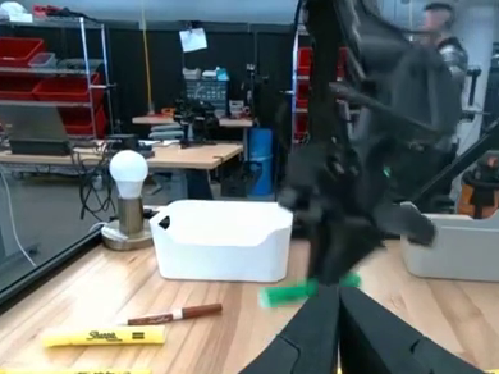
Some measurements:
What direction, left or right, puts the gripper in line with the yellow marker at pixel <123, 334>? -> Left.
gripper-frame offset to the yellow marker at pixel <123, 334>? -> 19.8 cm to the left; 19.1 cm down; 27.4 cm forward.
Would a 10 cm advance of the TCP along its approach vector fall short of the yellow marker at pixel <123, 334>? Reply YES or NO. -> YES.
